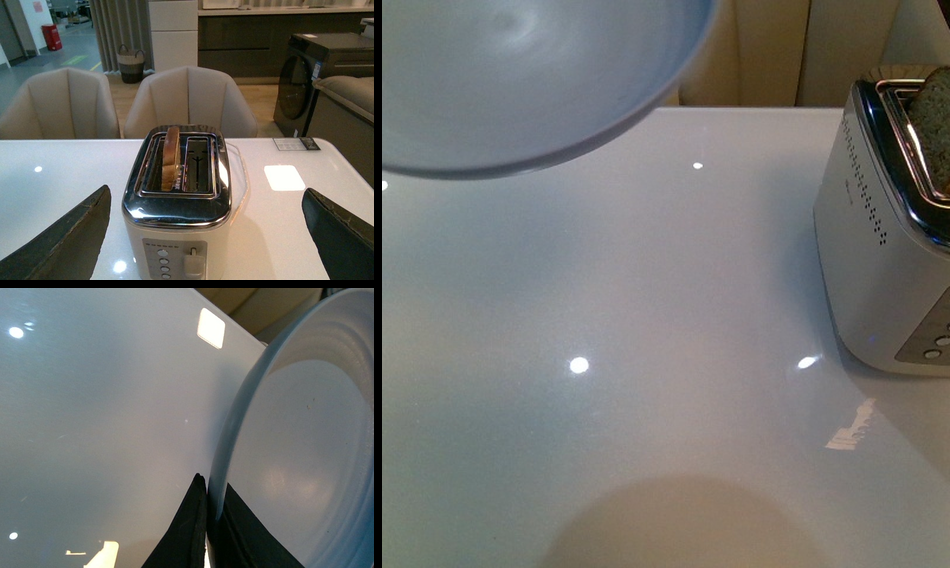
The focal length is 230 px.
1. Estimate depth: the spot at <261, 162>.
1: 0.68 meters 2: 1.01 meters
1
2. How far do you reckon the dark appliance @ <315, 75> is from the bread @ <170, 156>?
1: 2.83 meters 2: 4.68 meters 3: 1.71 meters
3
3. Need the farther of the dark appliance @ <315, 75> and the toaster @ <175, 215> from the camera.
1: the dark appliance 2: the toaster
1
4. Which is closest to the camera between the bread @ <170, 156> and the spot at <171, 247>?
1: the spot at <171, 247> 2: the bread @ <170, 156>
1
